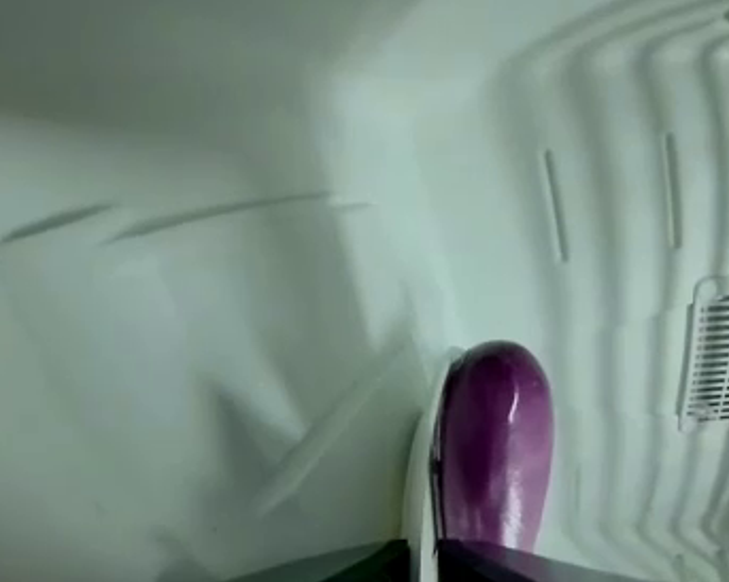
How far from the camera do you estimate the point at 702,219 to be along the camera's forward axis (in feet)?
0.376

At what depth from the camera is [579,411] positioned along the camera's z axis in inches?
6.79

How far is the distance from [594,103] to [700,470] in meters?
0.254

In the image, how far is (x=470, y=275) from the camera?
0.186 metres

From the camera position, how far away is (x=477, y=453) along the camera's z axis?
10.8 cm

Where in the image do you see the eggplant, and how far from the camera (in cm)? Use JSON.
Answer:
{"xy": [496, 453], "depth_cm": 10.7}

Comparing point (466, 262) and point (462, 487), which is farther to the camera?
point (466, 262)

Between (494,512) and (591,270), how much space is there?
0.136m

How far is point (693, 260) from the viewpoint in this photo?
0.121 metres

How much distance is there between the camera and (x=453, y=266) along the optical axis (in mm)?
189

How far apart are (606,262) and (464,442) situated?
125mm

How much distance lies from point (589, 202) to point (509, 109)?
2.46 inches

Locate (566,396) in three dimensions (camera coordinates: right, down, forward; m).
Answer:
(0.131, 0.063, 0.175)

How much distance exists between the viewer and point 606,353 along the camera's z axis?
0.513 feet

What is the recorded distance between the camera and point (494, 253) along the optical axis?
0.177 m

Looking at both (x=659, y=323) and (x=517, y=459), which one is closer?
(x=517, y=459)

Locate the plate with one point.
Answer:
[424,525]

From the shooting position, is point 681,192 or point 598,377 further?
point 598,377

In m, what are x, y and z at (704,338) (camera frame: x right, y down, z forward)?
(0.190, 0.013, 0.123)
